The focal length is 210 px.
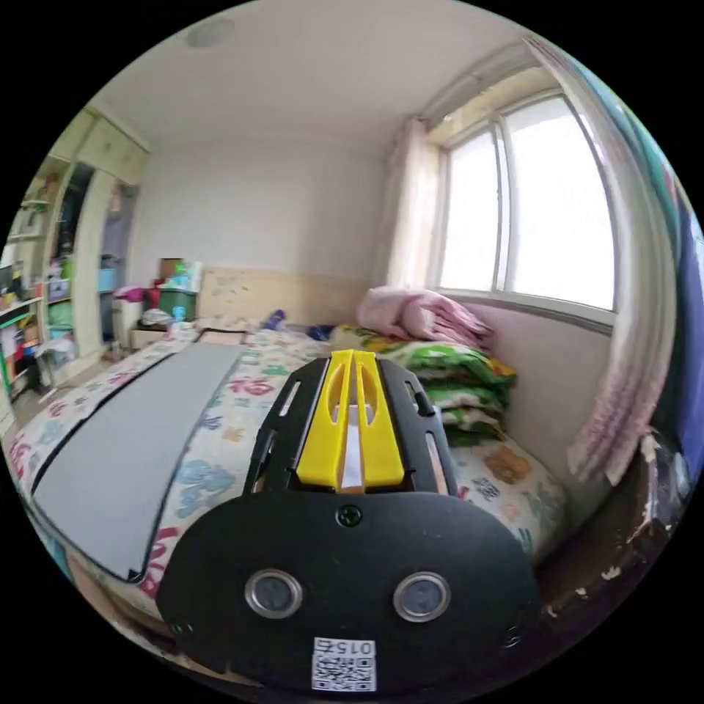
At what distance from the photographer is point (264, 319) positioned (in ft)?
9.583

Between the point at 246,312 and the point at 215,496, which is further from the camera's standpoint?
the point at 246,312

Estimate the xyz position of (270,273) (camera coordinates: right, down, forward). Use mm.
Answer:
(-1150, -1247, 2810)

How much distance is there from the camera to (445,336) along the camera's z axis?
0.992 m

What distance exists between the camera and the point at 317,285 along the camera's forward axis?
305.7 centimetres

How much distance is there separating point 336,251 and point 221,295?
1.875m

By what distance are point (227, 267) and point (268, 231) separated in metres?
0.801

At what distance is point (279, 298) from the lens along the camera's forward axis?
2938mm

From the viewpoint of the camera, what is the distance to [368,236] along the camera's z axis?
303.3 cm

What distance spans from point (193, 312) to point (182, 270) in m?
0.625

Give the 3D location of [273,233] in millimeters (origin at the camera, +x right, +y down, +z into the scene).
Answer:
(-1101, -1853, 2659)

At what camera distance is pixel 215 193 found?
2167 mm

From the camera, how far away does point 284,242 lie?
274.7 cm

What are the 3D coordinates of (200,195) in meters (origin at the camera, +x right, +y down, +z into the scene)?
(-2.257, -2.489, 2.089)

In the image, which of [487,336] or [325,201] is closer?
[487,336]

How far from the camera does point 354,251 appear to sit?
306.0 cm

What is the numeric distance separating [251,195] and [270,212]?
43.5 centimetres

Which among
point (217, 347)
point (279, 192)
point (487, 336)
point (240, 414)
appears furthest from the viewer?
point (279, 192)

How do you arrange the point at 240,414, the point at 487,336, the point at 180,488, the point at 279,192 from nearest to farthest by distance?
the point at 180,488 < the point at 240,414 < the point at 487,336 < the point at 279,192

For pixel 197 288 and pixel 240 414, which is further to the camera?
pixel 197 288

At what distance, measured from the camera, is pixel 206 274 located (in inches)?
99.24

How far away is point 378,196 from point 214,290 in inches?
118.52

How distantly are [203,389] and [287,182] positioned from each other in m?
3.213
